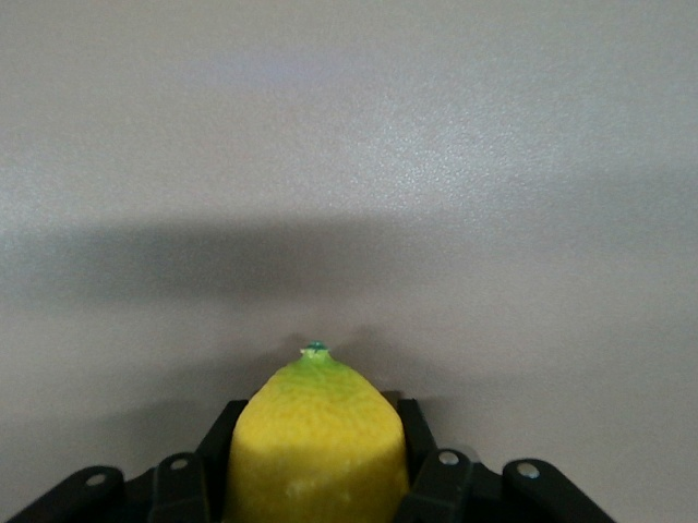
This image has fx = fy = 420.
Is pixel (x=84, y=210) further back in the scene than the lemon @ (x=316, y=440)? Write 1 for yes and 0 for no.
1
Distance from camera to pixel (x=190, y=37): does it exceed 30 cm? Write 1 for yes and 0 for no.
0
